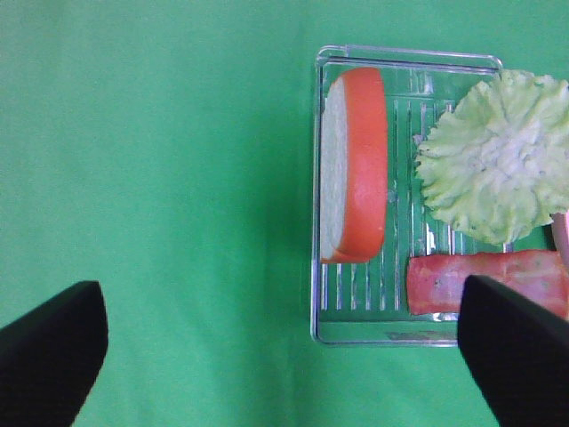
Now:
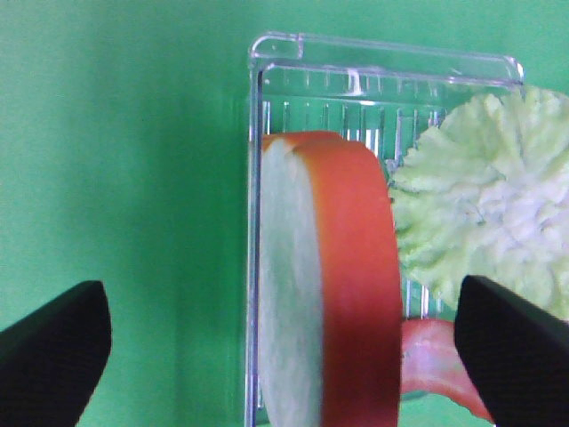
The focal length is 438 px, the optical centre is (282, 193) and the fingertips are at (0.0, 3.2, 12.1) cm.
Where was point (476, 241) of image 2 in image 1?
[481, 182]
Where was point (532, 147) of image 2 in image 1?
[511, 109]
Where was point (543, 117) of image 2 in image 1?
[515, 88]
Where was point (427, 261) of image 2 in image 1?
[448, 204]
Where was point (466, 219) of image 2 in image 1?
[473, 169]
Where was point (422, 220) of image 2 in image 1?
[443, 175]
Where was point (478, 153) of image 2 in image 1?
[478, 123]
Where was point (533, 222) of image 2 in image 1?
[517, 159]
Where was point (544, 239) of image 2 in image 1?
[526, 170]
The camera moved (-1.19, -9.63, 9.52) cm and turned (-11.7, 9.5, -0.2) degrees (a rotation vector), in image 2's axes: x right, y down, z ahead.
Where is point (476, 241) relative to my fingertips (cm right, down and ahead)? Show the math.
Match in image 1: (481, 182)
Lens distortion: small
With the camera's turn undone = (481, 182) rotated by (11.7, -9.5, 0.2) degrees = (403, 94)
Shift in y = 94 - 241 = -147 px
Pixels from centre = 94 - 193 = -99 px
Depth = (focal length * move down - pixels from centre * move ahead) / shift = (438 * (-9.63) - (-99) * 9.52) / (-147) = (-4217.94 - (-942.48)) / (-147) = -3275.46 / (-147) = 22.3 cm
Right of the camera = (x - centre x) * depth / focal length = (476 - 282) * 22.3 / 438 = 9.9 cm
Down from the camera = (y - centre y) * depth / focal length = (241 - 193) * 22.3 / 438 = 2.4 cm
Offset = (right, down, depth) - fingertips = (9.9, 2.4, 22.3) - (0.0, 3.2, 12.1) = (9.9, -0.8, 10.2) cm
Between the fingers? no
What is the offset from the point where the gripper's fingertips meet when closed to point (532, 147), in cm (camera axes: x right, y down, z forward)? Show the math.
Match in image 1: (511, 109)
Lens distortion: small
With the camera's turn undone = (511, 109) rotated by (11.7, -9.5, 0.2) degrees = (436, 21)
Shift in y = 21 - 147 = -126 px
Pixels from centre = 21 - 193 = -172 px
Depth = (focal length * move down - pixels from centre * move ahead) / shift = (438 * (-9.63) - (-172) * 9.52) / (-126) = (-4217.94 - (-1637.44)) / (-126) = -2580.5 / (-126) = 20.5 cm
Right of the camera = (x - centre x) * depth / focal length = (532 - 282) * 20.5 / 438 = 11.7 cm
Down from the camera = (y - centre y) * depth / focal length = (147 - 193) * 20.5 / 438 = -2.2 cm
Offset = (right, down, depth) - fingertips = (11.7, -2.2, 20.5) - (0.0, 3.2, 12.1) = (11.7, -5.4, 8.4) cm
Between the fingers? no
